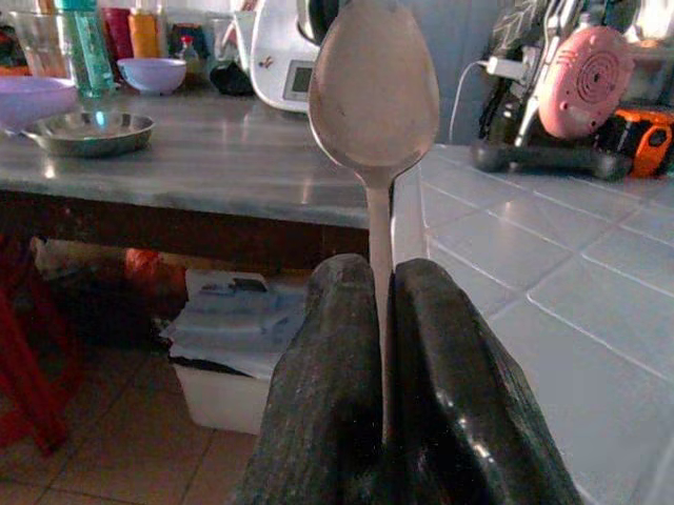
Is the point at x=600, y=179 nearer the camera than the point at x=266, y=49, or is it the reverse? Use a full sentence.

Of the point at x=600, y=179 and the point at x=266, y=49, the lower depth value goes to the point at x=600, y=179.

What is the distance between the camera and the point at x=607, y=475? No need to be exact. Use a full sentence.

The camera sees the point at x=607, y=475 at a depth of 18 centimeters.

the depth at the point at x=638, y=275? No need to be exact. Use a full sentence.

The camera sees the point at x=638, y=275 at a depth of 34 centimeters.

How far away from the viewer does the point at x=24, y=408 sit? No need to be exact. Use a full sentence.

Relative to the camera, the point at x=24, y=408 sits at a depth of 90 centimeters.

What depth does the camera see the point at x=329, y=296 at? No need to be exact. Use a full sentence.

The distance between the camera and the point at x=329, y=296 comes out to 8 centimeters.

